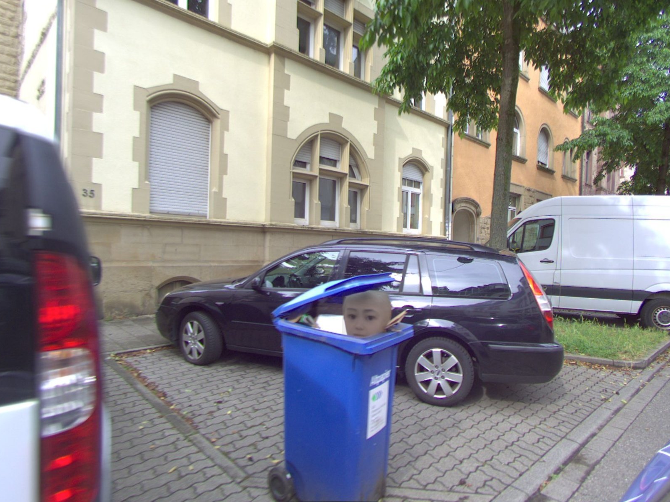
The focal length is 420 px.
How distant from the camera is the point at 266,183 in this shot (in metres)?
8.97

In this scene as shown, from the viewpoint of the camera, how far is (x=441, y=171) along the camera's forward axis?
1356cm

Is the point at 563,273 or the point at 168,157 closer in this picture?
the point at 168,157

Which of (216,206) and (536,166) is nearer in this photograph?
(216,206)

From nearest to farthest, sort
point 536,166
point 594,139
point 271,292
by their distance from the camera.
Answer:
point 271,292
point 594,139
point 536,166

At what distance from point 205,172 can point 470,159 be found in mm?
10123

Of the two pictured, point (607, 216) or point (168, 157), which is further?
point (607, 216)

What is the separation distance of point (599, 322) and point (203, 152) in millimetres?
8842

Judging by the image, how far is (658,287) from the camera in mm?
7897

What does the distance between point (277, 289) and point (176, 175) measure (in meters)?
4.54

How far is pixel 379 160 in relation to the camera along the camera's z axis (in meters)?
11.2

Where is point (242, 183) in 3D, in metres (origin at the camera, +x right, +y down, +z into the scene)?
(-1.93, -1.34, 8.61)

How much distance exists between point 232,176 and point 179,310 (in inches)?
161

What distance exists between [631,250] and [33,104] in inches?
378

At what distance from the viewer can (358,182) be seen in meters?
10.7

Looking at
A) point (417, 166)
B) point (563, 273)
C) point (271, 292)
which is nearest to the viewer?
point (271, 292)

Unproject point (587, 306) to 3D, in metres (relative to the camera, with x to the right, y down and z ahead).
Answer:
(5.07, 1.07, 8.33)

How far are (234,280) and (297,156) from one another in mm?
5181

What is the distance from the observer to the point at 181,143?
7926 mm

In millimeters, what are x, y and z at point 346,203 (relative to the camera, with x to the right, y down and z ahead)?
(342, -1356, 12346)

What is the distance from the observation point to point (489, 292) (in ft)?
12.2

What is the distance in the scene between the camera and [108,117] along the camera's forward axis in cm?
100

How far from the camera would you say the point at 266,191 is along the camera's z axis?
353 inches
